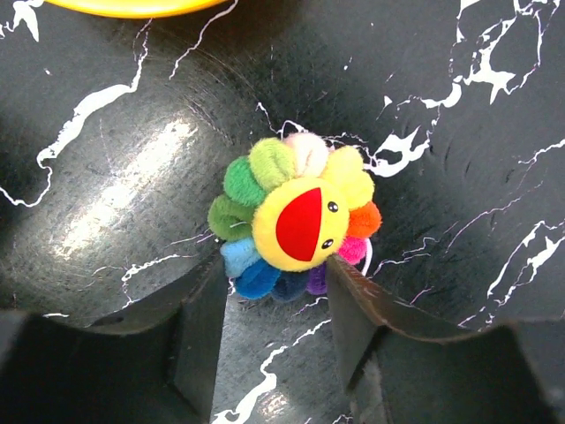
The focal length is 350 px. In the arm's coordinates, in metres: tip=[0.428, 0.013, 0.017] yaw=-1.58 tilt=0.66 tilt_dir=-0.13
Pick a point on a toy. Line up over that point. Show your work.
Toy: at (295, 205)
Going straight down, the gripper lands at: (279, 259)
Gap right in the image ~ 0.004 m
Gap up in the image ~ 0.027 m
Image right, in the arm's axes = (cos(yaw), sin(yaw)) = (cos(-1.58), sin(-1.58)) = (-0.009, -1.000)
Image up, in the arm's axes = (-sin(yaw), cos(yaw)) = (1.000, -0.009)
Move = gap right * image right + gap up * image up = 0.004 * (-0.009, -1.000) + 0.027 * (1.000, -0.009) = (0.027, -0.004) m
Goal = tip + move = (0.428, 0.013) + (0.027, -0.004) = (0.455, 0.009) m
Length of the move = sqrt(0.027**2 + (-0.004)**2) = 0.027 m
Lined up to begin with (within 0.02 m)? 0.027 >= 0.02, so no
